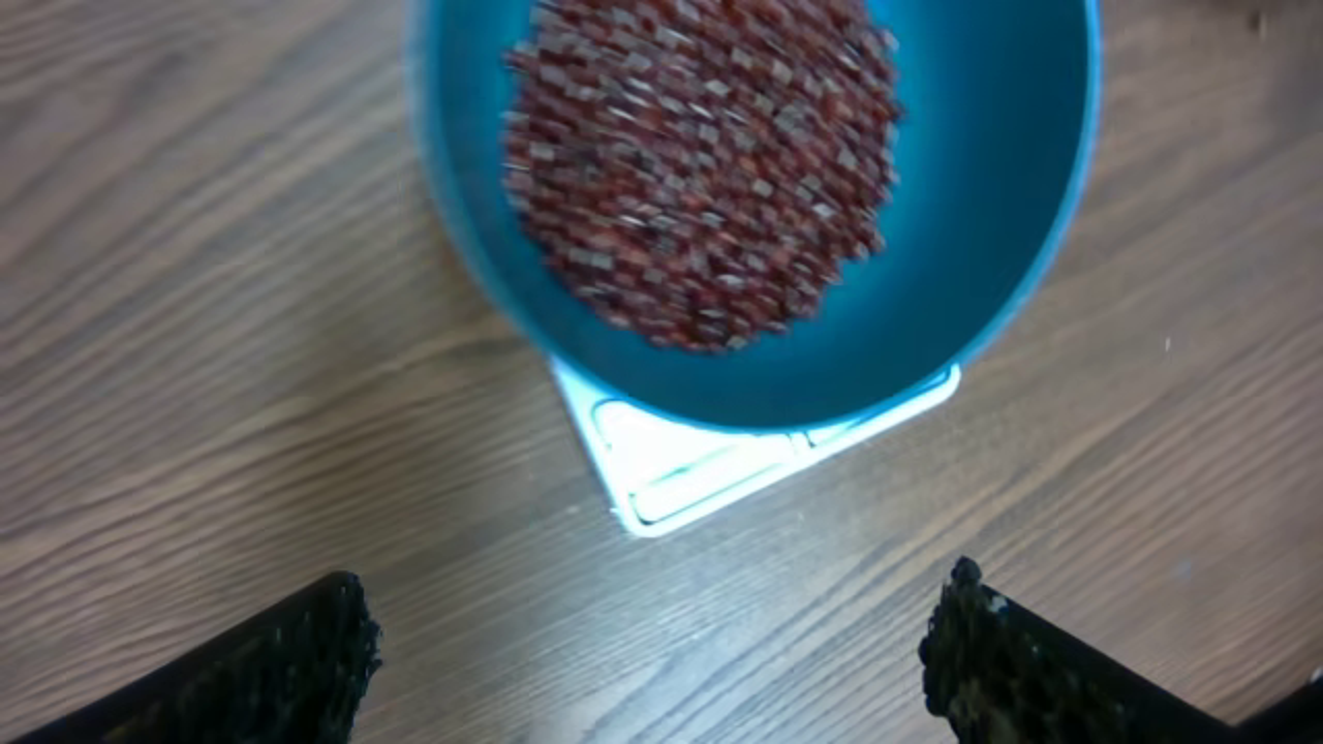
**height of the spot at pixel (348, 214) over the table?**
0.0 cm

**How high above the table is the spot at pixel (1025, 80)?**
8.7 cm

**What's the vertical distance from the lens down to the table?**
25.9 cm

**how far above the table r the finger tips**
17.2 cm

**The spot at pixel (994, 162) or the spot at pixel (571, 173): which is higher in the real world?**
the spot at pixel (994, 162)

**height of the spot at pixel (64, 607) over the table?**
0.0 cm

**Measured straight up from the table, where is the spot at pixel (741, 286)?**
5.6 cm

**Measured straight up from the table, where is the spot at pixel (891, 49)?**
4.9 cm

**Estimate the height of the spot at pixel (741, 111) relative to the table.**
5.3 cm

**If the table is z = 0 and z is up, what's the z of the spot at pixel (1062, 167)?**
10.1 cm

